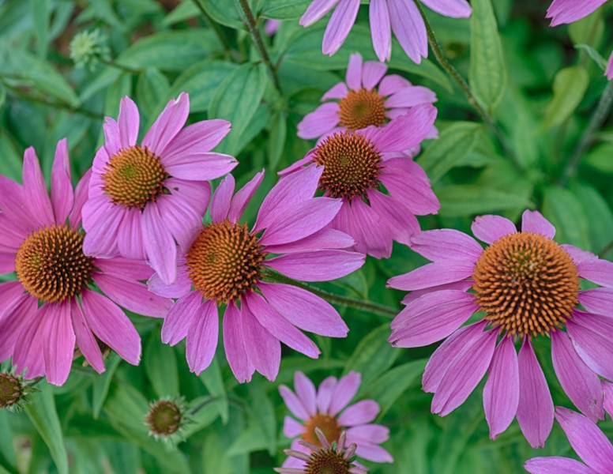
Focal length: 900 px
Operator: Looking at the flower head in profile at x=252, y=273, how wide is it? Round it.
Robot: 7 cm
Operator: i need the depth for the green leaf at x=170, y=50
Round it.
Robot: 42 cm
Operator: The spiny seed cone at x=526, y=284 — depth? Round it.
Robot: 27 cm
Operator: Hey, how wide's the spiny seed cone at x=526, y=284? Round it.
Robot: 3 cm
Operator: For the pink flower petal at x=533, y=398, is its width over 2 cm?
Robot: no
